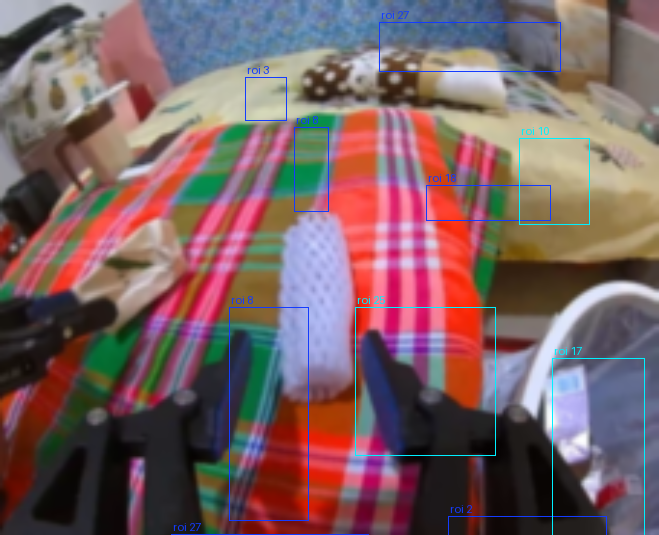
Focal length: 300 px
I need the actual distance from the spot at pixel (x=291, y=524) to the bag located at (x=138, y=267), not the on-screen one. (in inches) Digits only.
7.6

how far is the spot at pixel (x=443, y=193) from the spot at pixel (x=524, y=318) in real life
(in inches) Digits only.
19.0

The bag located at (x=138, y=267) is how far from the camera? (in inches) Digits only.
7.5

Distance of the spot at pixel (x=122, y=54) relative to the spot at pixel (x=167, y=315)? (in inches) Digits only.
66.4

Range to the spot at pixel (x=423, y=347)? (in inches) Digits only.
6.0

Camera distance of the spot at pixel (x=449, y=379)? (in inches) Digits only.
5.4

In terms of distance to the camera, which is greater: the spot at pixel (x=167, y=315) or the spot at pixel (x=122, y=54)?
spot at pixel (x=122, y=54)

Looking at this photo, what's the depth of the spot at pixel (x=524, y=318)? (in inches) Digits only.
21.8

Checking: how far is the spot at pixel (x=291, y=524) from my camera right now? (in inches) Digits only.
3.9

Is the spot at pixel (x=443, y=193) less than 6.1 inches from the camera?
No.

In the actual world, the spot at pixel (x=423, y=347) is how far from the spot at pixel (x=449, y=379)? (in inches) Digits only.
0.9

